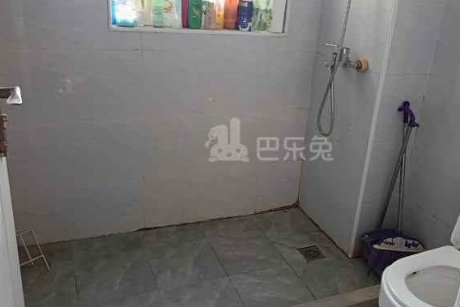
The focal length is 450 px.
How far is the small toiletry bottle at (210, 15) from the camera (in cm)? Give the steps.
Edge pixels: (211, 1), (209, 29)
Physical size ≈ 12.9 cm
Size in pixels = √((211 - 209)² + (29 - 1)²) = 28 px
Distance from the camera = focal length · physical size / size in pixels = 450 · 12.9 / 28 = 207.3 cm
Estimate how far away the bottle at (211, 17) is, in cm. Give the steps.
Edge pixels: (211, 1), (209, 29)
Physical size ≈ 12.8 cm
Size in pixels = √((211 - 209)² + (29 - 1)²) = 28 px
Distance from the camera = focal length · physical size / size in pixels = 450 · 12.8 / 28 = 205.7 cm
